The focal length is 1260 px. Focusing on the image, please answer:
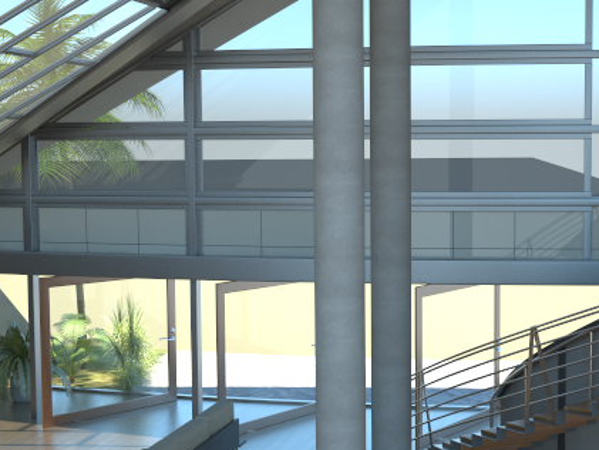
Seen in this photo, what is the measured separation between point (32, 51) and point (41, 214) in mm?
3899

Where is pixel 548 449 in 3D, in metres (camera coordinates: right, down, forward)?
(2.43, 2.19, 12.14)

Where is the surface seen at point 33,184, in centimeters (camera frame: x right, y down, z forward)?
(-353, -54, 1719)

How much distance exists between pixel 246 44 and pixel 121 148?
2190 millimetres

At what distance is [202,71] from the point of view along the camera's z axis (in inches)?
638

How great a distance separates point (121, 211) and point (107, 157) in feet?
2.39

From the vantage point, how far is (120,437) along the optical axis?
16.1 meters

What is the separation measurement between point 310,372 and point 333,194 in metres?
8.33

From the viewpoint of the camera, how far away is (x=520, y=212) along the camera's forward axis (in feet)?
50.1

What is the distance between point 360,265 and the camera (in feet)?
30.8

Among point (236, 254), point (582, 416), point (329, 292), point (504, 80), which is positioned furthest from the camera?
point (236, 254)

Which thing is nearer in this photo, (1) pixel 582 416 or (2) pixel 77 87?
(1) pixel 582 416

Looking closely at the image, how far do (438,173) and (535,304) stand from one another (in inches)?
563

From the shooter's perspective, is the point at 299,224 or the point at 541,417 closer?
the point at 541,417

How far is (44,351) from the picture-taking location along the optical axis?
16.7 metres

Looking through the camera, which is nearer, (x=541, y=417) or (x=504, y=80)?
(x=541, y=417)

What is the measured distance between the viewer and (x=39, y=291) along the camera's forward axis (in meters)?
16.6

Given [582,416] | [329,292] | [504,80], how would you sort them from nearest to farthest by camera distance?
[329,292] → [582,416] → [504,80]

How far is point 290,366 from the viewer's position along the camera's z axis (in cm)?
1694

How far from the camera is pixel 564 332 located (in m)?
24.5

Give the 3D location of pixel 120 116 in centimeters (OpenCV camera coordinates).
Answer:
(-231, -141, 1664)

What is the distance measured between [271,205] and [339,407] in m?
6.84

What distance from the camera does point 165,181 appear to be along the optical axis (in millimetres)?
16464
